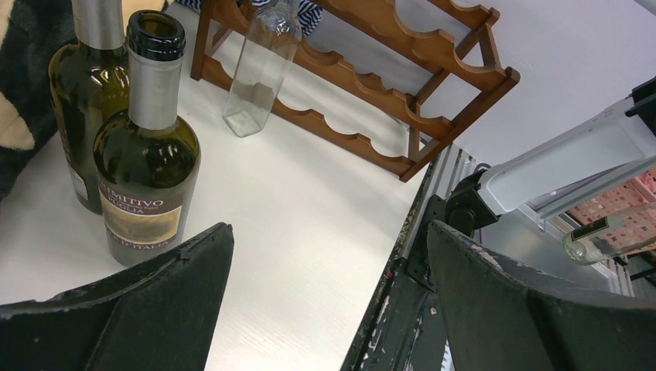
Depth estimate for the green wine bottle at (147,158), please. 9.1 inches.
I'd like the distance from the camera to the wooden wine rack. 25.3 inches.
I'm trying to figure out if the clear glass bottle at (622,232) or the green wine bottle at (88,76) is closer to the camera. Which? The green wine bottle.
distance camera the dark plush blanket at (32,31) 10.5 inches.
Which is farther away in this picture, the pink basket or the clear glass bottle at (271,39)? The pink basket.
